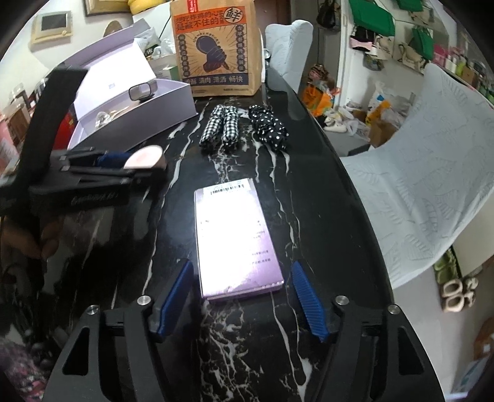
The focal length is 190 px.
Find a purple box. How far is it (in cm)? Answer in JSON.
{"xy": [235, 250], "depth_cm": 11.9}
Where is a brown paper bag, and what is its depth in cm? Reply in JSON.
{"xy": [218, 67], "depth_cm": 28.2}
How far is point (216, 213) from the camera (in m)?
0.139
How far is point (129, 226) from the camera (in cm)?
15.9
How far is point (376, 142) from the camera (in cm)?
129.1
